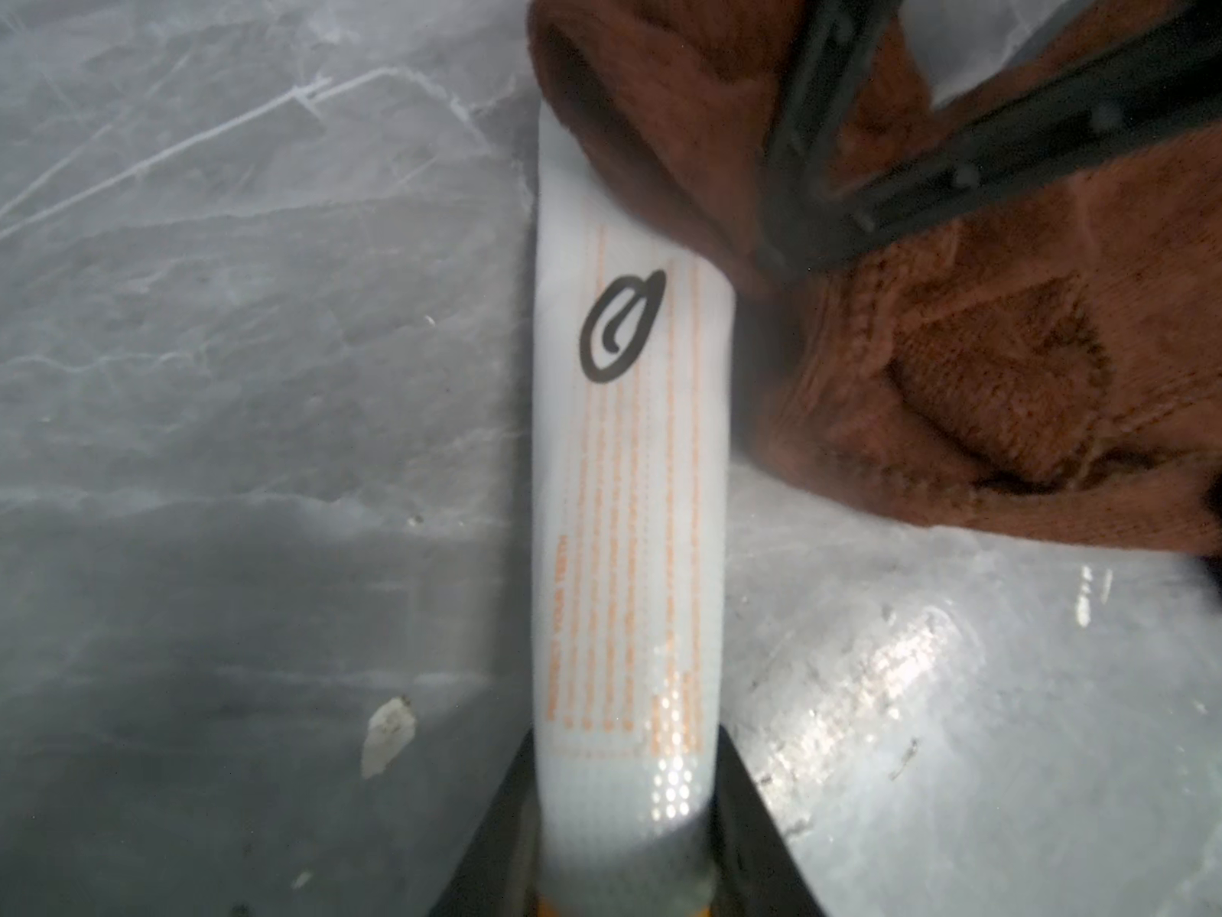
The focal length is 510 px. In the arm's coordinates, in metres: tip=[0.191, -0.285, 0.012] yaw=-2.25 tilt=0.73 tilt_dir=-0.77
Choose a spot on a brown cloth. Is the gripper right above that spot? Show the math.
Brown cloth: pixel (1083, 370)
Where the gripper would land: (639, 749)
Gap right in the image ~ 0.095 m
Gap up in the image ~ 0.069 m
Image right, in the arm's axes = (cos(yaw), sin(yaw)) = (cos(-2.25), sin(-2.25)) = (-0.628, -0.778)
Image up, in the arm's axes = (-sin(yaw), cos(yaw)) = (0.778, -0.628)
Move = gap right * image right + gap up * image up = 0.095 * (-0.628, -0.778) + 0.069 * (0.778, -0.628) = (-0.006, -0.117) m
Target = tip + move = (0.191, -0.285) + (-0.006, -0.117) = (0.185, -0.402) m
Length of the move = sqrt((-0.006)**2 + (-0.117)**2) = 0.117 m
Lined up (within 0.02 m)? 0.117 >= 0.02, so no
